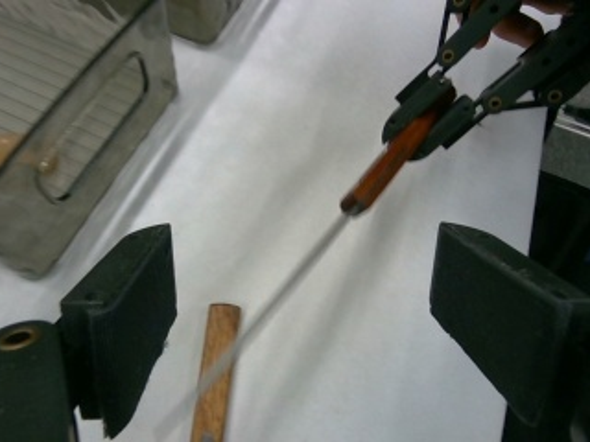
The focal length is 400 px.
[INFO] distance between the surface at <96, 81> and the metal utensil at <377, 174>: 133 millimeters
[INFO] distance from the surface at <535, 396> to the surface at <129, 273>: 74 millimeters
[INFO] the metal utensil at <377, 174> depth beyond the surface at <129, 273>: 112 millimeters
